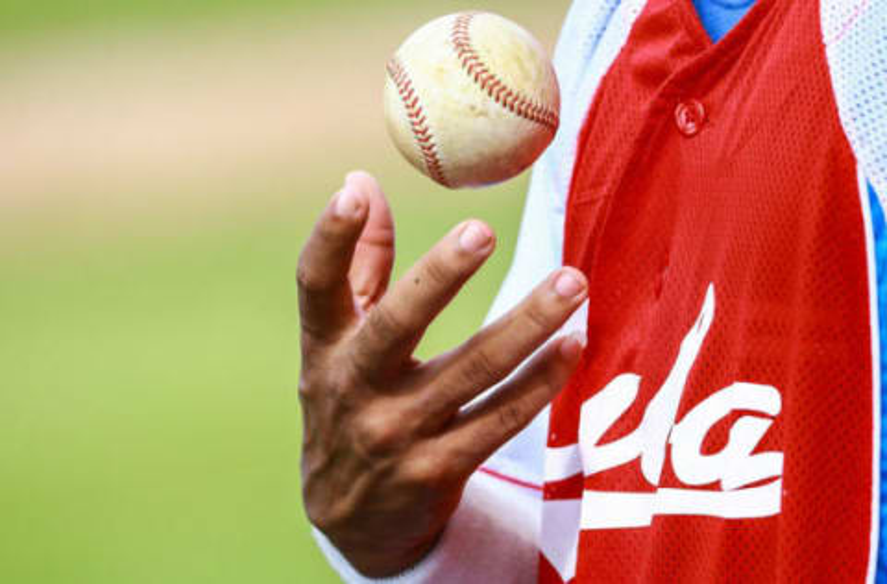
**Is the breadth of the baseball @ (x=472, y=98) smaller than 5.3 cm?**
No

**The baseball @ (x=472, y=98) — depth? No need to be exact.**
~62 cm

